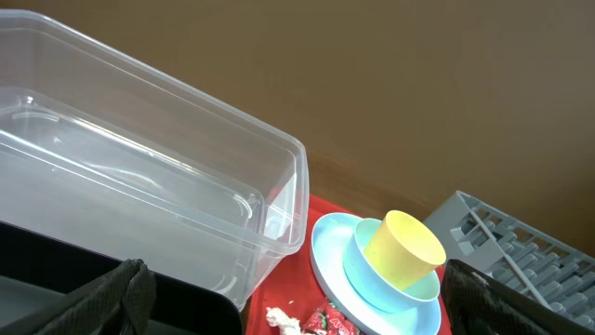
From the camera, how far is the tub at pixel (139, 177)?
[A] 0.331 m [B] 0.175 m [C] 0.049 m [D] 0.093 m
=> [A]
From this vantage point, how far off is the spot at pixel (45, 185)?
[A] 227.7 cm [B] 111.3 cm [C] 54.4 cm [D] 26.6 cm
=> [D]
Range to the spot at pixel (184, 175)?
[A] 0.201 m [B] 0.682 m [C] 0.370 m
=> [C]
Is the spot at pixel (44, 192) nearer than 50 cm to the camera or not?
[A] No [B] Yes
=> [B]
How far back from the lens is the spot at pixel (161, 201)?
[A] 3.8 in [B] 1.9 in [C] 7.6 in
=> [C]
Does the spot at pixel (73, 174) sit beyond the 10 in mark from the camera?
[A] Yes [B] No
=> [B]
